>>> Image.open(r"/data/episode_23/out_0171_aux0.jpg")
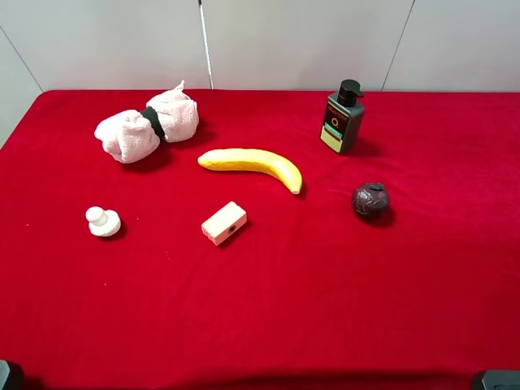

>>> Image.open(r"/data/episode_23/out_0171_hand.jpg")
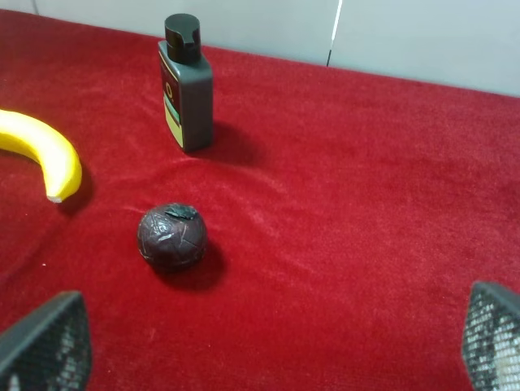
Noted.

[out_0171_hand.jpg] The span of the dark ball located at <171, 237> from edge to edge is 5.7 cm.
